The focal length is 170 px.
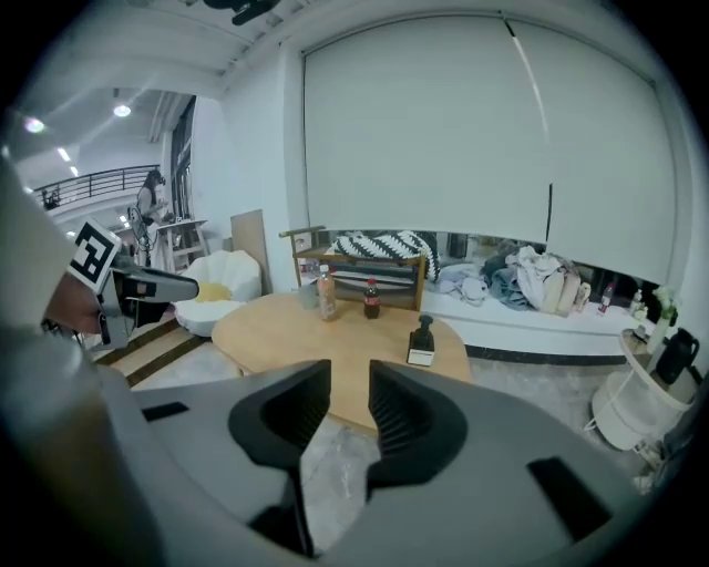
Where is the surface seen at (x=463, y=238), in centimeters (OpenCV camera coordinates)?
(81.4, -31.5, 108.0)

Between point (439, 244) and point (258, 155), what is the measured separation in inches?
66.21

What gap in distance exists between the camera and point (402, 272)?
1.132m

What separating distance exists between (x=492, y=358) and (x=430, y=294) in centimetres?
62.7

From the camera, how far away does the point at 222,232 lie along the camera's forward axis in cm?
175.7

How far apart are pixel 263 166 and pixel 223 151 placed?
2.950ft

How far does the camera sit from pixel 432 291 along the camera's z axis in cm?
101.3

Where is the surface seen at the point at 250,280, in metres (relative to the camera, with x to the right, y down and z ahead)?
(-0.895, -0.008, 1.355)

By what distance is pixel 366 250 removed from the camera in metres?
0.662

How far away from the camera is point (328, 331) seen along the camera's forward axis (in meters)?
0.596

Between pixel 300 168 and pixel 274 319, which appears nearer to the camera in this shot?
pixel 274 319

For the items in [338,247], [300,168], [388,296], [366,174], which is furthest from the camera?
[300,168]

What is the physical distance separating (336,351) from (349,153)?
126.0cm

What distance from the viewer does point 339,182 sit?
1144 mm

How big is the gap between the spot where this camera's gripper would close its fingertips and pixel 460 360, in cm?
48.5

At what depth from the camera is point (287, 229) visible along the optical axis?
1.248 m

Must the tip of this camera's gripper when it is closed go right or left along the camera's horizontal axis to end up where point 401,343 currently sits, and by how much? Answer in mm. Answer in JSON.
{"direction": "right", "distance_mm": 167}

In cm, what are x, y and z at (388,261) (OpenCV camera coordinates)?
(14.6, -8.0, 67.0)

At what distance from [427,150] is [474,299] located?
0.934 m

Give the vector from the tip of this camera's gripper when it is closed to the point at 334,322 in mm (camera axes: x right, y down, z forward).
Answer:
(-65, 110, 544)

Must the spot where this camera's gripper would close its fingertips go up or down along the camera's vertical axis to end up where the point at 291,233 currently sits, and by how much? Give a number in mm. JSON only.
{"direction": "up", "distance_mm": 313}

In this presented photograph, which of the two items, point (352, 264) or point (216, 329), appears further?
point (352, 264)

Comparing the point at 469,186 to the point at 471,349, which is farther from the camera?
the point at 471,349

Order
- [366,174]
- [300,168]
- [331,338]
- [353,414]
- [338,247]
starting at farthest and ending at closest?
1. [300,168]
2. [366,174]
3. [338,247]
4. [331,338]
5. [353,414]

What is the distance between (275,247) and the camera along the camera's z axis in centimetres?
137.7

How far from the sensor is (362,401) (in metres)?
0.340

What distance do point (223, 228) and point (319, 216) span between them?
138.3 centimetres
